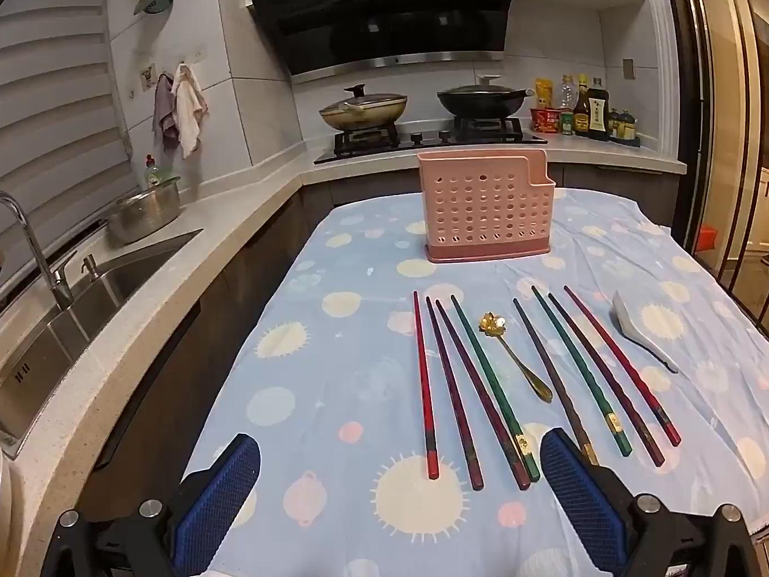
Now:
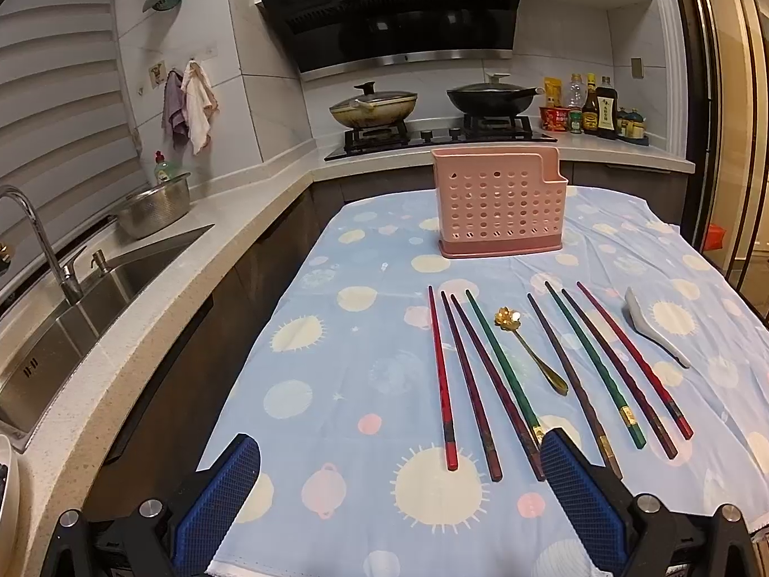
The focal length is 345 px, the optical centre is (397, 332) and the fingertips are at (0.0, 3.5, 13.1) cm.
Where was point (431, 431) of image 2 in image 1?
[411, 439]
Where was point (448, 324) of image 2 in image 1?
[432, 329]
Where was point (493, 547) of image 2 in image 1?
[473, 556]
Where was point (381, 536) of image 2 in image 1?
[361, 544]
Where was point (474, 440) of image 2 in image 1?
[455, 448]
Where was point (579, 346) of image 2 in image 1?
[564, 351]
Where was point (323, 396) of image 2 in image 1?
[305, 403]
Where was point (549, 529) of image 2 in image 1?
[531, 538]
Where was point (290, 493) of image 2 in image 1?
[272, 501]
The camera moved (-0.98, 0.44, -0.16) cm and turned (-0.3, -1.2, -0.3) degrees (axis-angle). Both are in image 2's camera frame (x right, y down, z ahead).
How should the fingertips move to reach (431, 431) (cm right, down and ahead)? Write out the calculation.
Same point in image 1: (411, 439)
Lens distortion: small
Corrected for the turn = (411, 439) rotated by (0.3, 1.2, 0.3) degrees = (418, 437)
Parallax in x = 418 - 431 = -13 px
Pixels from centre = 418 - 397 = 21 px
Depth = (focal length * move right - pixels from centre * move ahead) / parallax = (345 * (-0.98) - 21 * (-0.16)) / (-13) = (-338.1 - (-3.36)) / (-13) = -334.74 / (-13) = 25.7 cm
Right of the camera ~ 2.6 cm
Down from the camera ~ 7.6 cm
Offset = (right, down, depth) - fingertips = (2.6, 7.6, 25.7) - (0.0, 3.5, 13.1) = (2.6, 4.1, 12.6) cm
Would closing now pinch that exact spot? no
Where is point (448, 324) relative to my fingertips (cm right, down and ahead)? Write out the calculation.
Same point in image 1: (432, 329)
Lens distortion: small
Corrected for the turn = (432, 329) rotated by (0.3, 1.2, 0.3) degrees = (439, 327)
Parallax in x = 439 - 448 = -9 px, too small to triangulate
Depth ~ 35.8 cm
Right of the camera = (x - centre x) * depth / focal length = (448 - 397) * 35.8 / 345 = 5.3 cm
Down from the camera = (y - centre y) * depth / focal length = (324 - 332) * 35.8 / 345 = -0.8 cm
Offset = (right, down, depth) - fingertips = (5.3, -0.8, 35.8) - (0.0, 3.5, 13.1) = (5.3, -4.3, 22.7) cm
Would closing now pinch that exact spot? no
